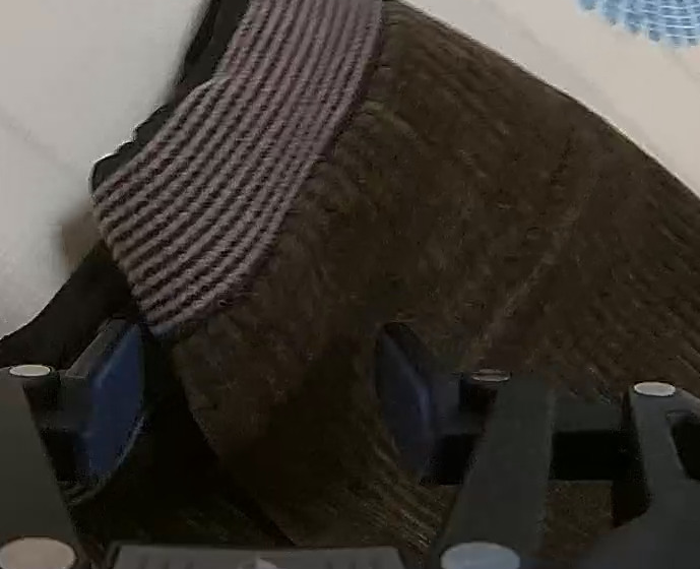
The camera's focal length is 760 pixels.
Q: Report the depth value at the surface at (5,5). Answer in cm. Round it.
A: Approx. 22 centimetres.
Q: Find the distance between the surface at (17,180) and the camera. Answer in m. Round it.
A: Approx. 0.22 metres.
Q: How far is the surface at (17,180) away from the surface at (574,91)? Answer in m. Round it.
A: Approx. 0.24 metres.
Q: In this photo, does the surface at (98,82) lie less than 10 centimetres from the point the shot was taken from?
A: No.
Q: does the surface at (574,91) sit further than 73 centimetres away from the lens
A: No.
